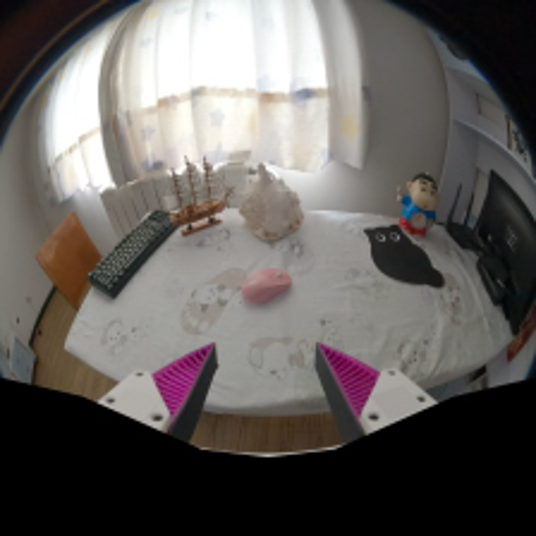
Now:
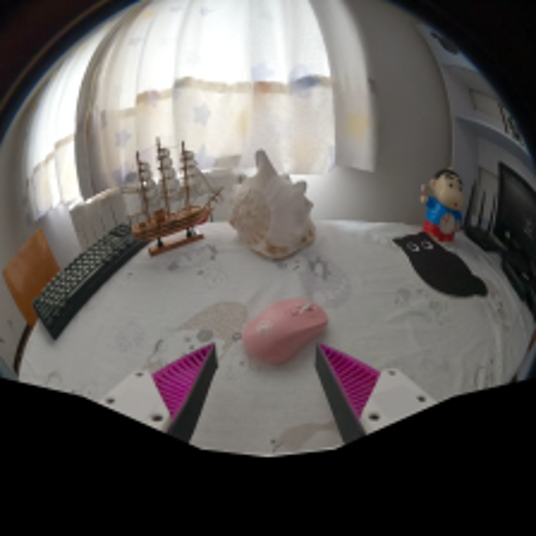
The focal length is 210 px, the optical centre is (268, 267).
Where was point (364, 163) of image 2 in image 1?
[354, 161]
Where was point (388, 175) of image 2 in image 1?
[379, 170]
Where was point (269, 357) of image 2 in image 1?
[254, 300]
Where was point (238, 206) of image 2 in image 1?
[245, 203]
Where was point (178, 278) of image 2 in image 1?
[204, 252]
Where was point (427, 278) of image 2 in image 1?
[379, 264]
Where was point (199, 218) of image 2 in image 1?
[218, 209]
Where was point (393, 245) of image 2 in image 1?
[362, 234]
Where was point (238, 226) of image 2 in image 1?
[245, 216]
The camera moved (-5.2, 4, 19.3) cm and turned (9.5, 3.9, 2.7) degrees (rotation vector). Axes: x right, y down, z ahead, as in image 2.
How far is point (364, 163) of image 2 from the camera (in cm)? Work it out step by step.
Match in image 1: (354, 161)
Lens distortion: too large to triangulate
Depth by eye ≈ 59.0 cm
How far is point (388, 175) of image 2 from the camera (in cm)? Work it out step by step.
Match in image 1: (379, 170)
Lens distortion: too large to triangulate
Depth by eye ≈ 66.3 cm
